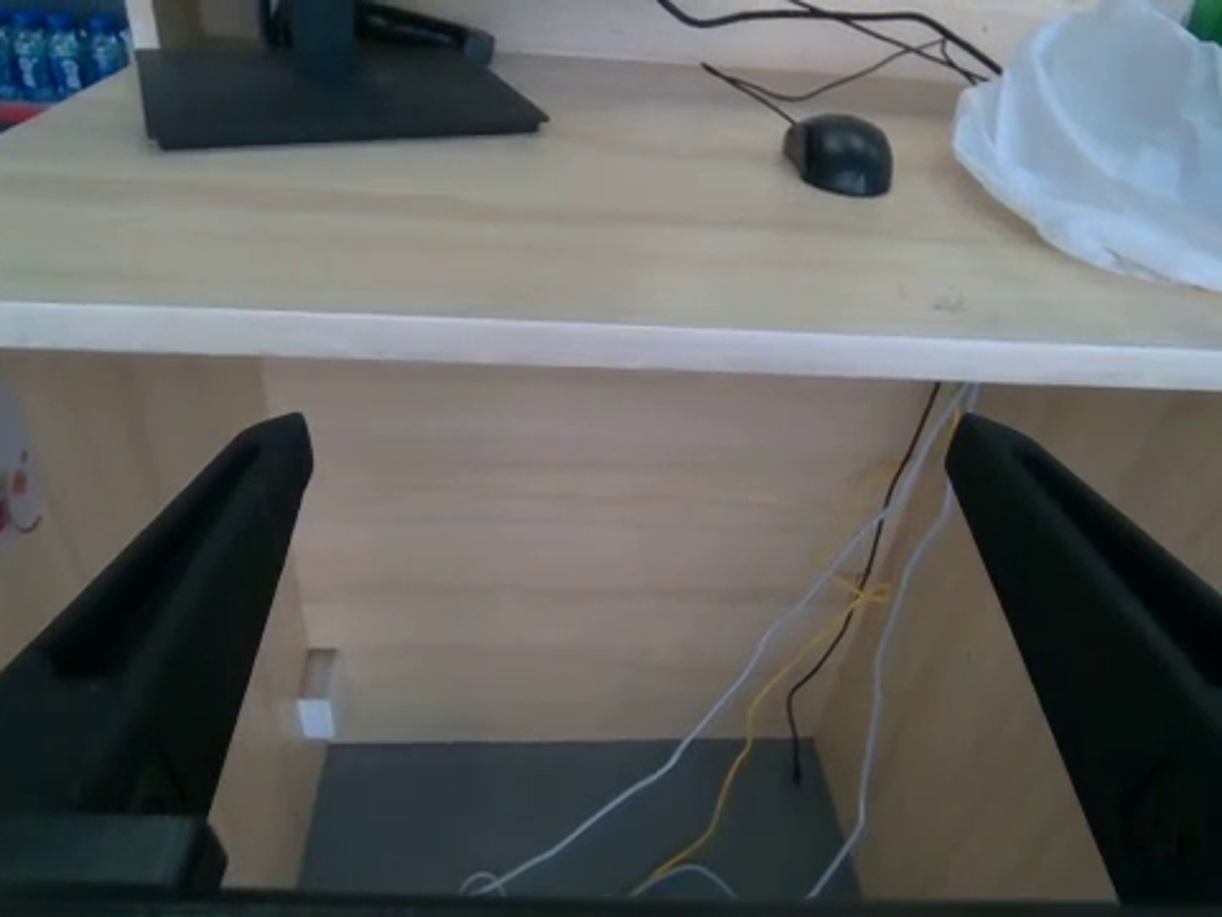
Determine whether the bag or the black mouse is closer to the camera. The bag.
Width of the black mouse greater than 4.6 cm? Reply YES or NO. YES.
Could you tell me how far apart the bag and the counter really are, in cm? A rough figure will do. 30 cm.
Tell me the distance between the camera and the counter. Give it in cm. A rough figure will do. 38 cm.
